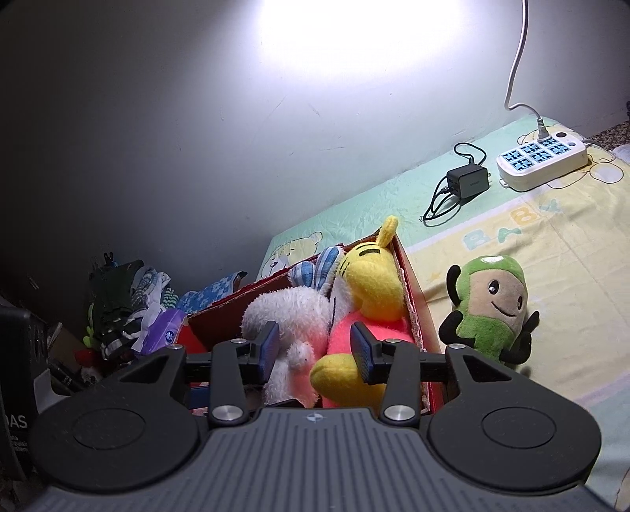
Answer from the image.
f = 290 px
Along the camera's viewing axis, pixel <348, 304> is 8.4 inches out.
From the lens, pixel <142, 373> is about 2.7 inches away.
The camera's distance to pixel <75, 229> comes out to 32.1 inches.
As the crow flies, pixel <142, 373> to pixel <226, 312> is 11.2 inches.
Of the two, pixel <223, 305> and pixel <221, 260>, the one nearest the camera is pixel <223, 305>.
The distance from the camera to pixel <278, 289> is 12.5 inches.
